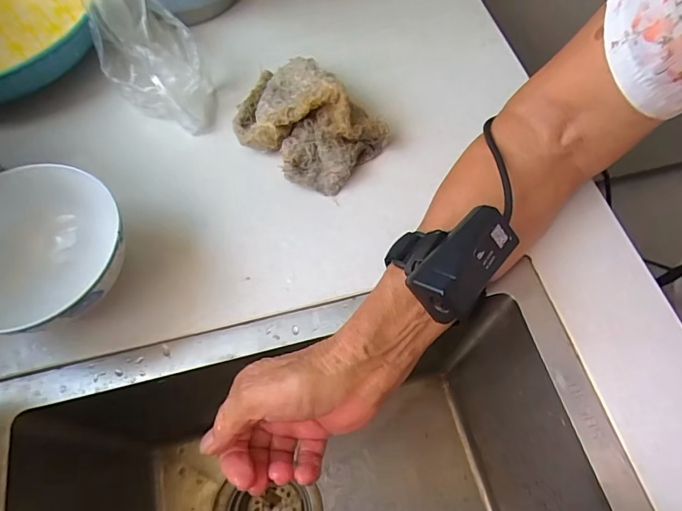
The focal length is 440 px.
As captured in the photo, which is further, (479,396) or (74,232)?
(479,396)

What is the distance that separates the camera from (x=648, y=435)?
27.5cm

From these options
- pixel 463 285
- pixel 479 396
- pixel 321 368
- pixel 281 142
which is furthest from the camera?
pixel 479 396

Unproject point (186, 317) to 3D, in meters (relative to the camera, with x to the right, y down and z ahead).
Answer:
(-0.109, 0.043, 0.307)

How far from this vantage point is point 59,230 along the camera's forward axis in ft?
1.002

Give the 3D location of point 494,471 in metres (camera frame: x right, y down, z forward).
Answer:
(0.147, 0.206, 0.416)

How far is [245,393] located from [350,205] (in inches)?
6.43

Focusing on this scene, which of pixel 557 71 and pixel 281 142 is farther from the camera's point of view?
pixel 281 142

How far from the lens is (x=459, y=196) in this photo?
292 mm

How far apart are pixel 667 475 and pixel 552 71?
0.873 ft

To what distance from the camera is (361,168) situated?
0.361 metres

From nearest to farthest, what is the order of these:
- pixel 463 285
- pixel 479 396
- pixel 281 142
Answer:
pixel 463 285
pixel 281 142
pixel 479 396

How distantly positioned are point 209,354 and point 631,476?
0.279 meters

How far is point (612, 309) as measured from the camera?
0.316 meters

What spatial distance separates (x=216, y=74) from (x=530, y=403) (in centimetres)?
37.9

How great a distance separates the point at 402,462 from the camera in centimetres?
46.0

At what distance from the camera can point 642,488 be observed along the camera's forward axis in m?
0.266

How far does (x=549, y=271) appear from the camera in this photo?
323 mm

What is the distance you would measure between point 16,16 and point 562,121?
0.515m

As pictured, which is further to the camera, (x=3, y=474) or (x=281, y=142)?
(x=281, y=142)

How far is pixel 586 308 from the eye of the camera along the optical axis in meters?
0.316

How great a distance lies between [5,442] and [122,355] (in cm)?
8.4

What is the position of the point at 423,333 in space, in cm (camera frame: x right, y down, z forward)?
(5.2, 4.9, 27.6)
